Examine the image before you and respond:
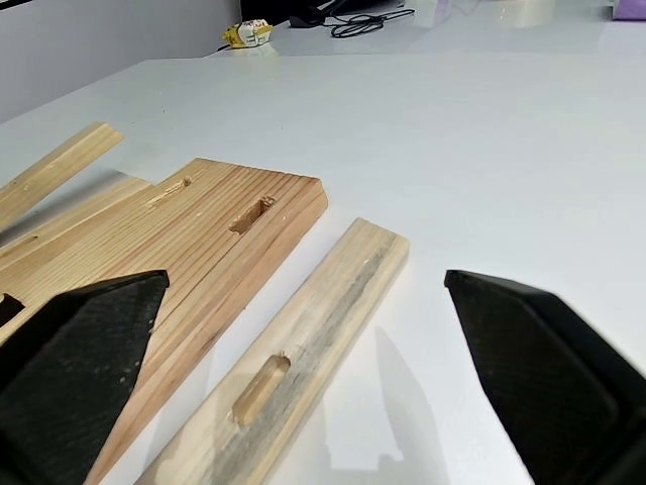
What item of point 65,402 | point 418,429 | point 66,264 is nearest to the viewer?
point 65,402

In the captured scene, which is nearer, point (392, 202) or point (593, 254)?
point (593, 254)

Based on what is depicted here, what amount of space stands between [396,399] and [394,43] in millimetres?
544

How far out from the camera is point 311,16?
703 millimetres

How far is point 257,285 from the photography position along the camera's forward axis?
0.571ft

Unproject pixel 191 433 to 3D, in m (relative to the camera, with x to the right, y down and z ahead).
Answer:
(-0.046, 0.065, 0.116)

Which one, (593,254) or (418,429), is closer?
(418,429)

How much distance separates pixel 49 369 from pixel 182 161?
31.1 cm

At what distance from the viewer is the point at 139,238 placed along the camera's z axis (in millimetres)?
200

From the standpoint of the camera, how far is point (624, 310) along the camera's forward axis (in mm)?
131

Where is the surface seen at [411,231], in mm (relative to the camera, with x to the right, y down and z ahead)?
(60, -18, 188)

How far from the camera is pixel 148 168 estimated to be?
1.075ft

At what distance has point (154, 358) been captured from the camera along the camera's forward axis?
0.451 feet

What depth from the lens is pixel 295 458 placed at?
0.12 metres

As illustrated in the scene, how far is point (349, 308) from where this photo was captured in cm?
13.9

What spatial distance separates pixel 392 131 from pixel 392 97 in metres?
0.08

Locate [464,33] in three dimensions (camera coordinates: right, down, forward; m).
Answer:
(0.223, -0.336, 0.452)

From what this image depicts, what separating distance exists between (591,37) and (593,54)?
6.5 centimetres

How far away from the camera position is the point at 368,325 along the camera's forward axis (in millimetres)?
149

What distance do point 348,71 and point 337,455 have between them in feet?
1.53

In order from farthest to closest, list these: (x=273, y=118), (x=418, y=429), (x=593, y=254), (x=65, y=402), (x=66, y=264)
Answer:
1. (x=273, y=118)
2. (x=66, y=264)
3. (x=593, y=254)
4. (x=418, y=429)
5. (x=65, y=402)

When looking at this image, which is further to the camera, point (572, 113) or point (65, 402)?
point (572, 113)

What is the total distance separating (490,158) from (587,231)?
89 millimetres
